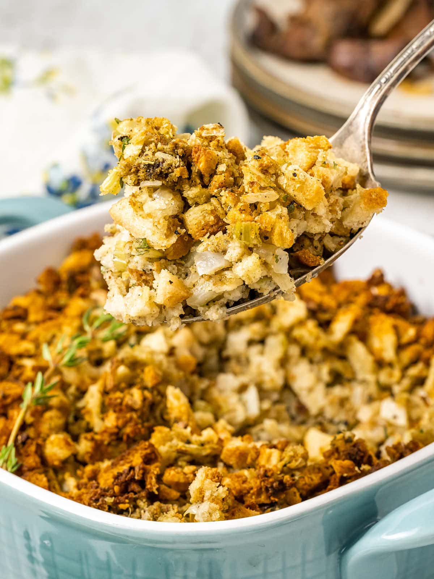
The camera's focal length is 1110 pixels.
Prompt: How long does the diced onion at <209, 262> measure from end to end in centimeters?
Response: 1.1 cm

